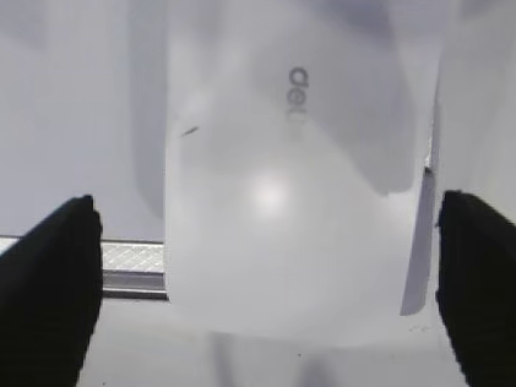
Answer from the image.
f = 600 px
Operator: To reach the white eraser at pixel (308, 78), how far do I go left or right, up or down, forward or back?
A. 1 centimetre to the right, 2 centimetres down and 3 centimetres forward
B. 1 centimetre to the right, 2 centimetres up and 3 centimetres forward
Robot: B
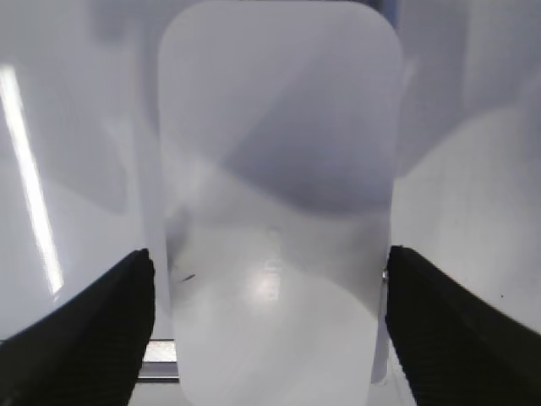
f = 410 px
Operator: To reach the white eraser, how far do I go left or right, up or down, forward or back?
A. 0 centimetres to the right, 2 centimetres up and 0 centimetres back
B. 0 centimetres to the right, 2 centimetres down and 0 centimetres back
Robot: A
